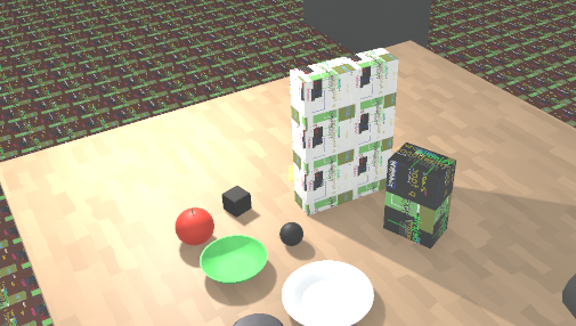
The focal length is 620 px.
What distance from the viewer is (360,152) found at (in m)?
1.153

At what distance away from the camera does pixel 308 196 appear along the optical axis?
1152 millimetres

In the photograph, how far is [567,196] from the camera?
3.909 ft

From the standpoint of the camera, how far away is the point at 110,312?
3.301 ft

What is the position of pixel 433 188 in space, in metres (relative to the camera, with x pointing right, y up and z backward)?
(0.244, -0.043, -1.016)

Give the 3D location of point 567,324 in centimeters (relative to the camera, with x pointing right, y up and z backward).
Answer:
(43.6, -25.2, -93.8)

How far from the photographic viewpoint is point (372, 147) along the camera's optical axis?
116.1 centimetres

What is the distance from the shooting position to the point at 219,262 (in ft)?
3.546

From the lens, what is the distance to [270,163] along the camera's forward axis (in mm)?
1325

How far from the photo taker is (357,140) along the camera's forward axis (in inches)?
44.65

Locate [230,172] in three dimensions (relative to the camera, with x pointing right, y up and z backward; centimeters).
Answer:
(-11.8, -2.0, -130.3)

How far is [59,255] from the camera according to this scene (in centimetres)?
112.0
